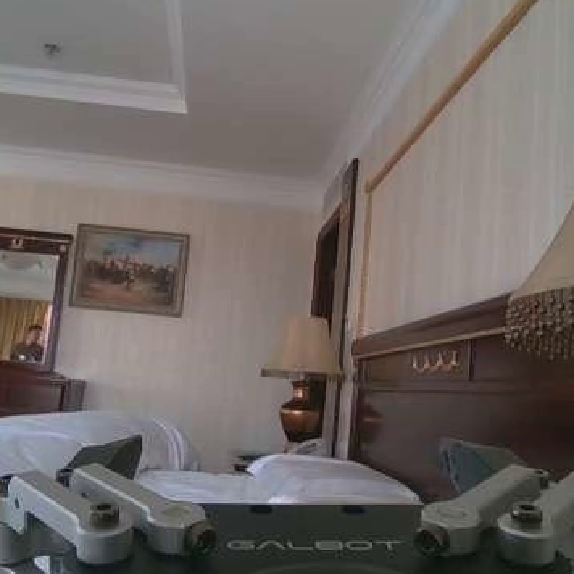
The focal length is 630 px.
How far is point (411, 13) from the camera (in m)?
2.520
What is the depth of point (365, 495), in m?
1.763
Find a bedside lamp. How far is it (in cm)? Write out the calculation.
Pixel: (307, 355)
Opposite edges: (287, 324), (317, 428)
Size in the image = sqrt((317 - 287)^2 + (428 - 324)^2) = 108 px
Physical size: about 54.5 cm
Distance = focal length * physical size / size in the image = 630 * 54.5 / 108 = 317.9 cm
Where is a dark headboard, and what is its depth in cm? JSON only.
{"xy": [439, 376], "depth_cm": 181.7}
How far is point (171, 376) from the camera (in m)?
4.451
